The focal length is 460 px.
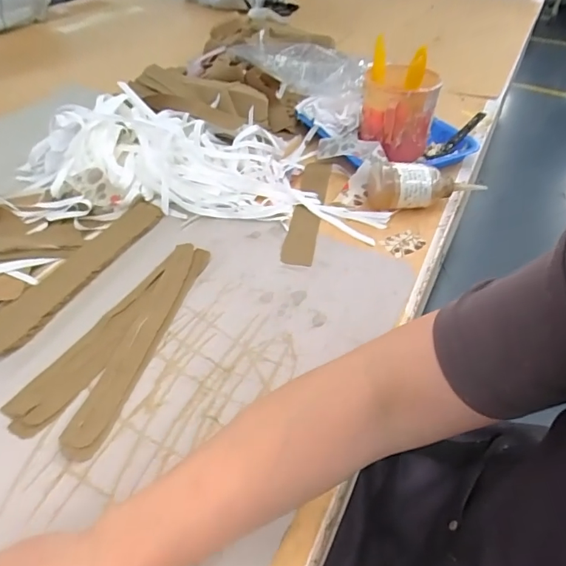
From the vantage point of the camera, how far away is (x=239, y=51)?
843mm

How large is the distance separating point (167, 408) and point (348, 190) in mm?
403

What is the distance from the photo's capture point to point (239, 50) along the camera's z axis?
2.761 feet

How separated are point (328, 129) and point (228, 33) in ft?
1.38

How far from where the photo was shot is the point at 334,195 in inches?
26.82

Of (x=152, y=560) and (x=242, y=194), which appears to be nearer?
(x=152, y=560)

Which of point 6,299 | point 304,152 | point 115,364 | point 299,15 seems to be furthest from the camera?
point 299,15

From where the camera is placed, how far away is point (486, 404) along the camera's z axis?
26.6cm

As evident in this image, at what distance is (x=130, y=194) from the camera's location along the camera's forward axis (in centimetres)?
61.1

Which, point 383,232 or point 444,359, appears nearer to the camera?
point 444,359

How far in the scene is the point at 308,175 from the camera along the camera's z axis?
0.71 metres

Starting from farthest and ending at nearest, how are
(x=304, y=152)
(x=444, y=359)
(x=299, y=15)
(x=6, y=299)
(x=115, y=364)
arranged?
(x=299, y=15) → (x=304, y=152) → (x=6, y=299) → (x=115, y=364) → (x=444, y=359)

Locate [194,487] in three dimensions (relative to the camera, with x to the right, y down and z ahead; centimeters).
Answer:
(-5.3, 12.3, 28.1)

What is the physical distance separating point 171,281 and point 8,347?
171 mm

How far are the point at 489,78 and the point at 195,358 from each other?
145.5 centimetres

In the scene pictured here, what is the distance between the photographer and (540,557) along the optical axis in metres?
0.25

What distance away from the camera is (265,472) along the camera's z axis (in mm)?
286

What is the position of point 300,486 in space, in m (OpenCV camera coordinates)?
(0.011, 0.127, 0.292)

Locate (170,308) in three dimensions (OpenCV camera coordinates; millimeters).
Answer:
(-124, 27, 508)

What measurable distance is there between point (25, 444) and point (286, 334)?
0.823 ft

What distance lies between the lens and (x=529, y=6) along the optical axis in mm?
1425

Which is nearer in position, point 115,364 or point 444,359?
point 444,359

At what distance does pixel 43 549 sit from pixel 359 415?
207 mm
